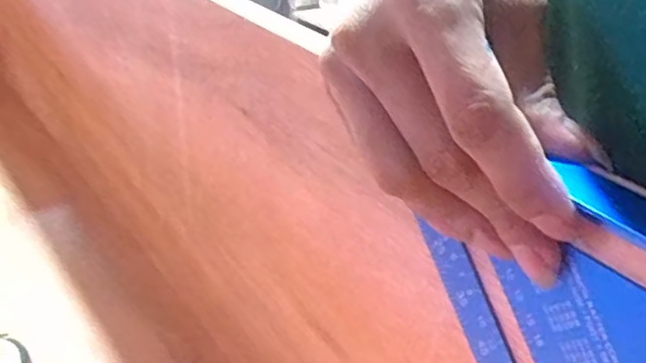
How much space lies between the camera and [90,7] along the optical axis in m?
0.585

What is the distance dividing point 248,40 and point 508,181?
0.723 ft

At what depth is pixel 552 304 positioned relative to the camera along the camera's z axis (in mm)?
228

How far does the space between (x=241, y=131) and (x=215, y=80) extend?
42mm

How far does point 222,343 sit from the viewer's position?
21.69 inches

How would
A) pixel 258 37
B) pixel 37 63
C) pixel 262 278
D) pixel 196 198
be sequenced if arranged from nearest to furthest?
pixel 258 37
pixel 262 278
pixel 196 198
pixel 37 63

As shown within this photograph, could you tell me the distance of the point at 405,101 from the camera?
0.710 feet

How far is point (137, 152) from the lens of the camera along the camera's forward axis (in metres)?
0.608

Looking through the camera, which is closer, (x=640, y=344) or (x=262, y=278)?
(x=640, y=344)

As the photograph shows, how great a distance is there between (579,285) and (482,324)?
58mm

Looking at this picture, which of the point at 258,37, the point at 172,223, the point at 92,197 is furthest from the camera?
the point at 92,197

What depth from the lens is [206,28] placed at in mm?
423

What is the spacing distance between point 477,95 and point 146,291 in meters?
0.493

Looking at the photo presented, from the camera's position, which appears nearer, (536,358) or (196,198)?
(536,358)

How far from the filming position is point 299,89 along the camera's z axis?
348 millimetres

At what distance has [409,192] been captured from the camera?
0.751ft

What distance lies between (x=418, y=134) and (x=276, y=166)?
0.178m

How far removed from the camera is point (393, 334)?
12.87 inches

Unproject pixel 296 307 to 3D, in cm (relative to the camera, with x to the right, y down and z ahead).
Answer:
(-1.6, 7.9, 41.8)

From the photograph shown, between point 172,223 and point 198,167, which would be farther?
point 172,223

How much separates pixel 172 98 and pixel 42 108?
54.7 cm

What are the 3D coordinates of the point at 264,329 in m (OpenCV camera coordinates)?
(-0.040, 0.105, 0.474)

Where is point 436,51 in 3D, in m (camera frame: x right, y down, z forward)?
(0.034, -0.039, 0.198)
